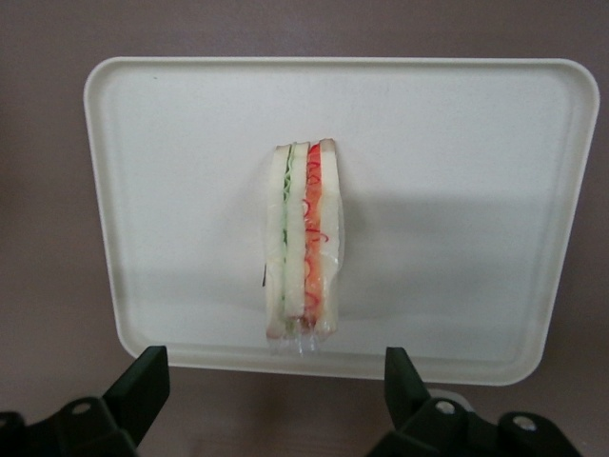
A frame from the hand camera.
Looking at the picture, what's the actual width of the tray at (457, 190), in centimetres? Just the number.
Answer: 27.0
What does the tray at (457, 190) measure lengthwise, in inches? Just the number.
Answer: 15.2
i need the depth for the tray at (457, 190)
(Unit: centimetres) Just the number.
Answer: 29.1
